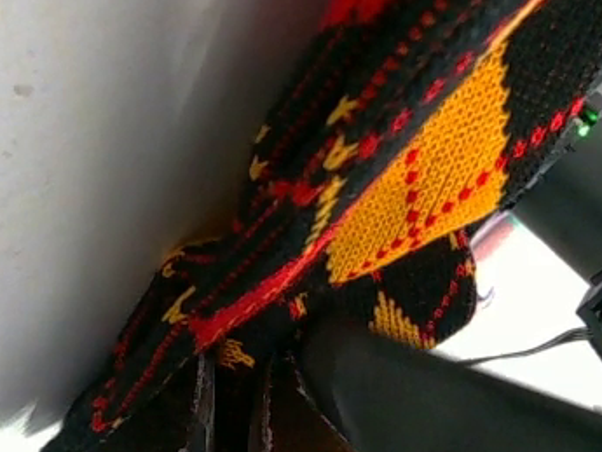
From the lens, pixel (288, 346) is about 0.136 m away.
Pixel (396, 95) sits 0.076 m from the camera.
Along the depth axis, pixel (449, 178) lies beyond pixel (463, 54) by 0.037 m.
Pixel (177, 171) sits 0.091 m from the camera.
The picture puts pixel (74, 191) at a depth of 0.076 m.
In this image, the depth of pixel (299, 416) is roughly 0.096 m.
